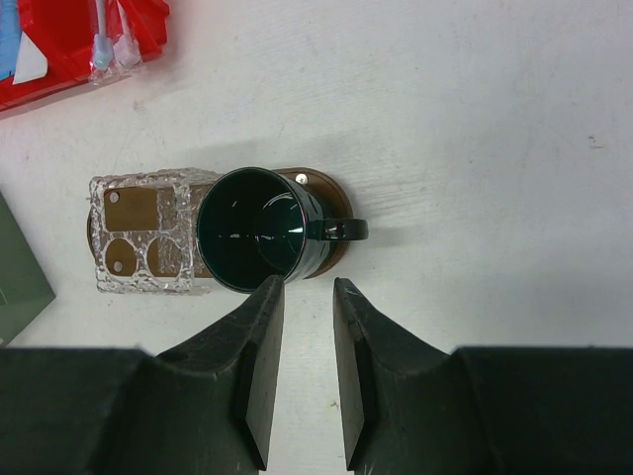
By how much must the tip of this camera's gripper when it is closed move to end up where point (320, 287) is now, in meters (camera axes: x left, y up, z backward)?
(-0.009, -0.030, -0.223)

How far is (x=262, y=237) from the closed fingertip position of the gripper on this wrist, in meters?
0.206

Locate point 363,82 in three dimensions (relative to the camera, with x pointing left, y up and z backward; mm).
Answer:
(-45, 140, -355)

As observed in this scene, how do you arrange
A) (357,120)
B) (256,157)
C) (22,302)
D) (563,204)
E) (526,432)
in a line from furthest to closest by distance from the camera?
(22,302), (256,157), (357,120), (563,204), (526,432)

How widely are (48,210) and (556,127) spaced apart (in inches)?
22.41

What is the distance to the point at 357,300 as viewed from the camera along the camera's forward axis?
0.113 metres

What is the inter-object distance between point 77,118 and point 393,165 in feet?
1.294

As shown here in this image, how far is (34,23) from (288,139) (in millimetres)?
285

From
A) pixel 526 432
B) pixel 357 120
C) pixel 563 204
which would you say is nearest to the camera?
pixel 526 432

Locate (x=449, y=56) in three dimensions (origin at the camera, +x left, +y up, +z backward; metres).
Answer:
(-0.115, 0.153, -0.329)

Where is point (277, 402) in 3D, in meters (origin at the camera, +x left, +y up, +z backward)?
(0.037, -0.167, -0.391)

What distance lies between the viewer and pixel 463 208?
328 mm

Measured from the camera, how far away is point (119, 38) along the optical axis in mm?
379

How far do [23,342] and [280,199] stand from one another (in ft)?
1.436

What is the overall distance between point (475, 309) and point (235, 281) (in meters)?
0.199

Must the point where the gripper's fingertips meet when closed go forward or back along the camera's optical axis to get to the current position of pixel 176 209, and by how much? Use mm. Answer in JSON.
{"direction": "forward", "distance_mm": 147}

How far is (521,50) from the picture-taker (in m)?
0.310

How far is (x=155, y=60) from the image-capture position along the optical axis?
1.425 feet

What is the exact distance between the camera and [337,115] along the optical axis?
363mm

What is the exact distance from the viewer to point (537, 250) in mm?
309

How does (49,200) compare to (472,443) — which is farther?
(49,200)

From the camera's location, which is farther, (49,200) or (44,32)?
(49,200)

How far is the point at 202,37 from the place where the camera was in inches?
16.26

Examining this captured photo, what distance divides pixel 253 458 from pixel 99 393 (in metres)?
0.062

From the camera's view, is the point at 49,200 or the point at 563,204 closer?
the point at 563,204

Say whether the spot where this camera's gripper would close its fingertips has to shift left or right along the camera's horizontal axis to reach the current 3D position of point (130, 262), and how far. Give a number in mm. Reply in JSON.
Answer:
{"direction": "left", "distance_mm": 148}

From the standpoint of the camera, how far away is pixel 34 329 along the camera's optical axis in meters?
0.511
